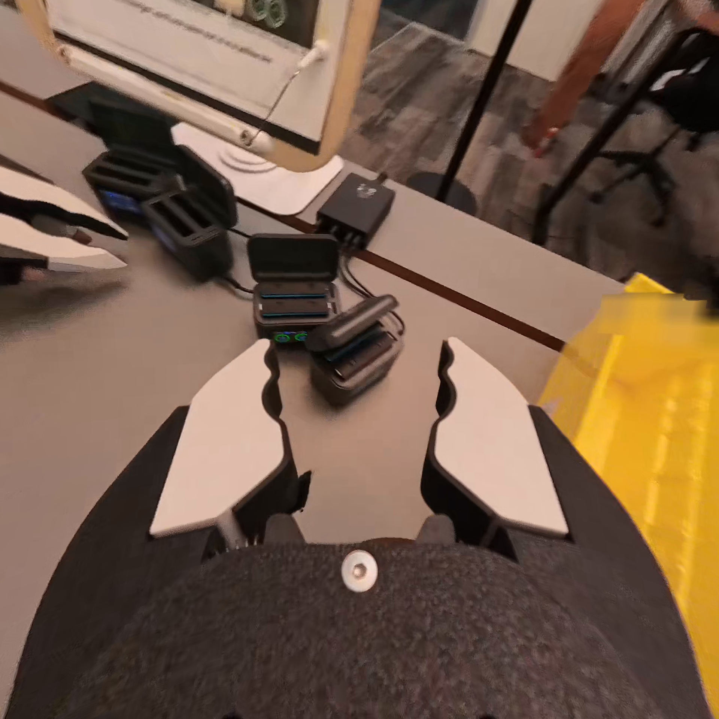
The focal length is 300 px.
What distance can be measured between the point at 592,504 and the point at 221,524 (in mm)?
76

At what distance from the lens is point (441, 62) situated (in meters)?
2.519

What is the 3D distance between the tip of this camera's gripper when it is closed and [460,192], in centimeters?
170.3

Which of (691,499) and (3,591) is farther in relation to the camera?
(691,499)

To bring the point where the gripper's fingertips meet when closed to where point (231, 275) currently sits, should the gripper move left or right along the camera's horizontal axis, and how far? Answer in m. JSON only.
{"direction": "left", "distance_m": 0.139}

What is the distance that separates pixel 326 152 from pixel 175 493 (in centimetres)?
30.0

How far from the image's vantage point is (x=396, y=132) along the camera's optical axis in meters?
1.853

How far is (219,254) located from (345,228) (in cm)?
14.8

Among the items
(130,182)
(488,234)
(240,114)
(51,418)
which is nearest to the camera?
(51,418)

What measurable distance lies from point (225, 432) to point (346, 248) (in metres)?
0.337

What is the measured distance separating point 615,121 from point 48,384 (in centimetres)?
196.9

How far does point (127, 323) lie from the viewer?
28.2cm

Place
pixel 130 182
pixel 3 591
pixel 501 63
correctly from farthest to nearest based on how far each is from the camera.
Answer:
pixel 501 63, pixel 130 182, pixel 3 591

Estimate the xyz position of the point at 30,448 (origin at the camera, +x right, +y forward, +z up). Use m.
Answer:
(-0.244, 0.224, -0.066)

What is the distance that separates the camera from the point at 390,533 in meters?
0.239

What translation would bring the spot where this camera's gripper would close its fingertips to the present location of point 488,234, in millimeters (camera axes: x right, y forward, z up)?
(188, 294, 173)

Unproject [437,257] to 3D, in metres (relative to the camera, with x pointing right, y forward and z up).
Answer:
(0.103, 0.397, 0.135)

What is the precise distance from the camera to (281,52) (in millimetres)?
243

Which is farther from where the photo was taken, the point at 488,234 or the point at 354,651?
the point at 488,234

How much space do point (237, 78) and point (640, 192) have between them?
110.78 inches

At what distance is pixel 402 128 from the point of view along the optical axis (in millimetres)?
1890

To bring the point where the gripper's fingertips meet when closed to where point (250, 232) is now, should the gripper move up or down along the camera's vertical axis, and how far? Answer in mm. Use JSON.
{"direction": "up", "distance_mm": 144}

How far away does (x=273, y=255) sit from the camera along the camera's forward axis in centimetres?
25.7

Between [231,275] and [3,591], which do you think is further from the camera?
[231,275]

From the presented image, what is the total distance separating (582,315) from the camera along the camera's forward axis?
0.392m

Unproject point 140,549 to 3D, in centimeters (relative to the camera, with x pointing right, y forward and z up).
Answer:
(-4.0, 5.6, -3.5)

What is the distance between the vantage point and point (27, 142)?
1.202ft
